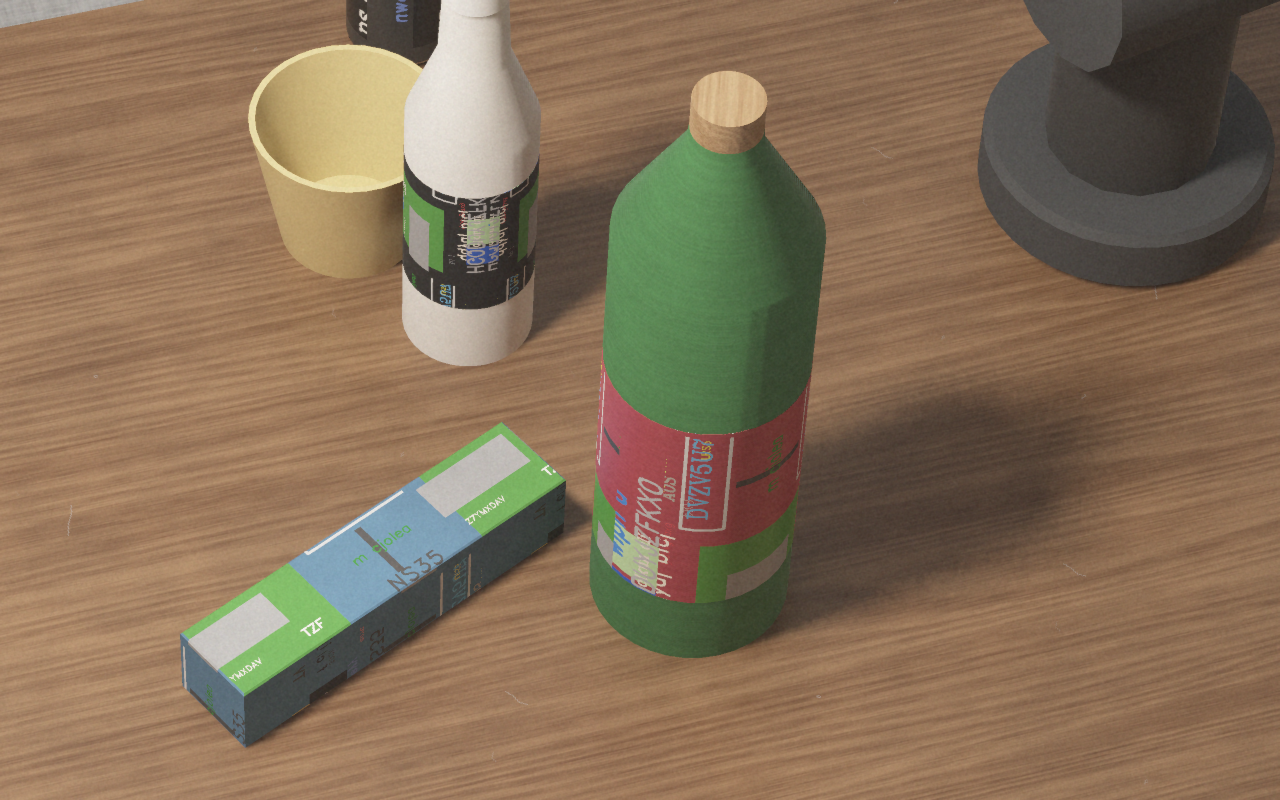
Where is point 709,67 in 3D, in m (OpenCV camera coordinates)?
(0.033, -0.160, 2.396)

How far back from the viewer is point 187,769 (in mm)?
2123

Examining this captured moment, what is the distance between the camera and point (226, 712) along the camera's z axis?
2126 mm

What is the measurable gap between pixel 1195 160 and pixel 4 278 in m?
0.55

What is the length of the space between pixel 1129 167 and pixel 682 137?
37.3 cm

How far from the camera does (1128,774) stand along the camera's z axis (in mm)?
2143

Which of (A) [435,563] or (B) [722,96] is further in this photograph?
(A) [435,563]

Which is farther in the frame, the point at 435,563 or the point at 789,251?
the point at 435,563

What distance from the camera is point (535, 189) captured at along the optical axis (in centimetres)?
221.0

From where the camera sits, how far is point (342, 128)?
2319 mm

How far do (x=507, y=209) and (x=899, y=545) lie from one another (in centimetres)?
23.0

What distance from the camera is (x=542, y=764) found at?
2133mm

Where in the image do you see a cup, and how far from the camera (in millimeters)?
[336,155], 2328 millimeters

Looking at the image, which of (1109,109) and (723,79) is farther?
(1109,109)

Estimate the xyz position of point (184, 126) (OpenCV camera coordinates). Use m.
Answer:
(-0.215, -0.129, 2.357)

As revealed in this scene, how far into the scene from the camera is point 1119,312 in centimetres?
230.9

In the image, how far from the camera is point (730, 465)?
2070 millimetres

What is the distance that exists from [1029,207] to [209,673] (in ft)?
1.50
